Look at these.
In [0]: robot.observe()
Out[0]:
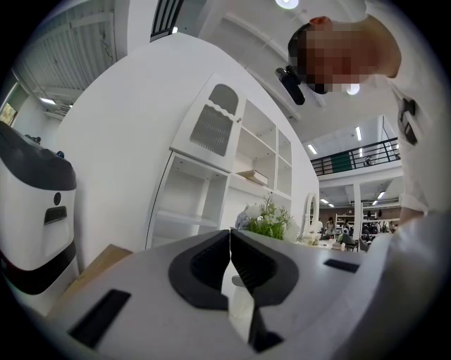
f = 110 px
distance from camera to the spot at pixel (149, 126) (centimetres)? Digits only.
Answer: 57.8
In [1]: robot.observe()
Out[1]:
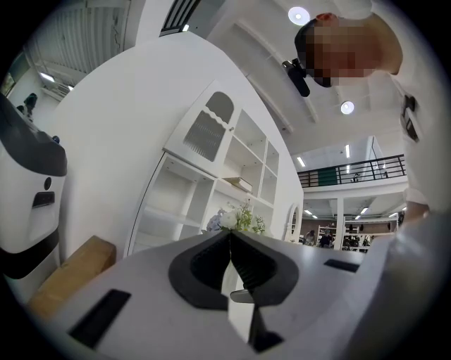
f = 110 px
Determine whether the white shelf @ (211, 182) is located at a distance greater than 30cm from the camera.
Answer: Yes
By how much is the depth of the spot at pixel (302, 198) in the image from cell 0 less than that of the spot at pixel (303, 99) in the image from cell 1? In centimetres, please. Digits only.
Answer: 186.1
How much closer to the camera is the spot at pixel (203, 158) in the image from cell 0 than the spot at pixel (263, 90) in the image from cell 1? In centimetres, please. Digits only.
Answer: 319.1
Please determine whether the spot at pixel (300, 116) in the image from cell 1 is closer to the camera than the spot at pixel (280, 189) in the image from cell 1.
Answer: No
